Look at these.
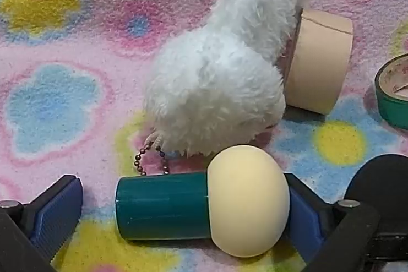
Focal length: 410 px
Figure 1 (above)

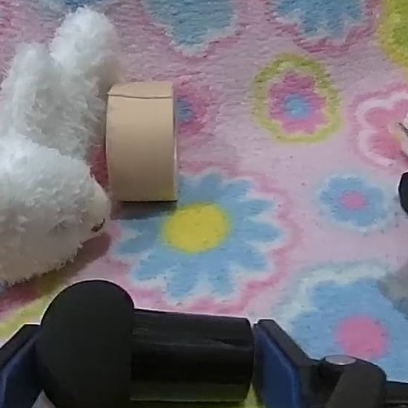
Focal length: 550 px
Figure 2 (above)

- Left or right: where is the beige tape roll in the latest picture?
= left
